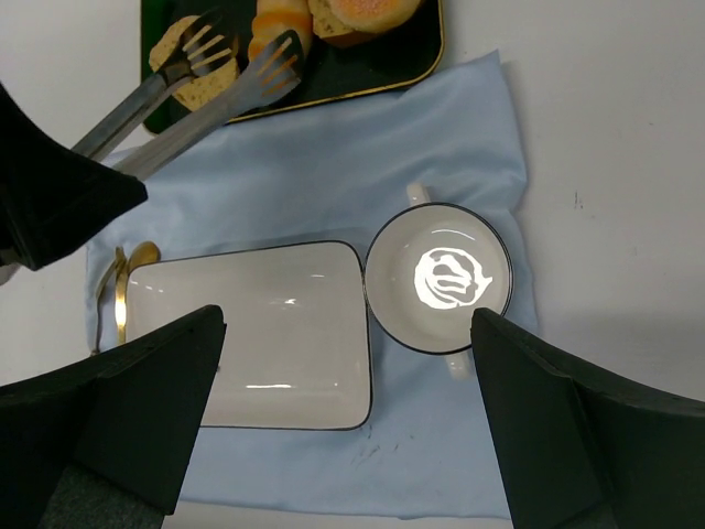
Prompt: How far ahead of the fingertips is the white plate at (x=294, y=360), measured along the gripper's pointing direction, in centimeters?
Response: 9.2

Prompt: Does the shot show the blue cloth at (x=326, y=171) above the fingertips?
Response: yes

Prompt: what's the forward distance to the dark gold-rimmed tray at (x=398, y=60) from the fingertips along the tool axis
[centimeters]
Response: 29.4

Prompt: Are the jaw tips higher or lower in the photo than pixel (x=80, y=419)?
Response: higher

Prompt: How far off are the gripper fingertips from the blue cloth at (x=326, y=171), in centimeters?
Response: 25.6

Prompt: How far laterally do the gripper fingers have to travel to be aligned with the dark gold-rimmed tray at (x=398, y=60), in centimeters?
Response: right: 3.5

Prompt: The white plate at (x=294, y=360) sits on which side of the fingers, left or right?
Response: left

